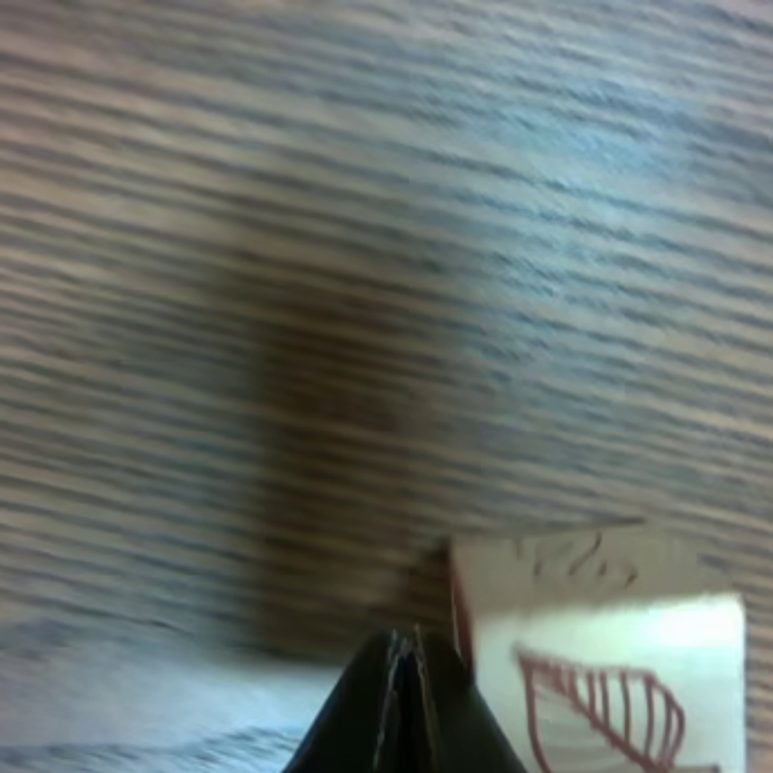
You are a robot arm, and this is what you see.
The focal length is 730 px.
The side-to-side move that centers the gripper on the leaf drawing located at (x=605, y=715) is 2.4 centimeters right.
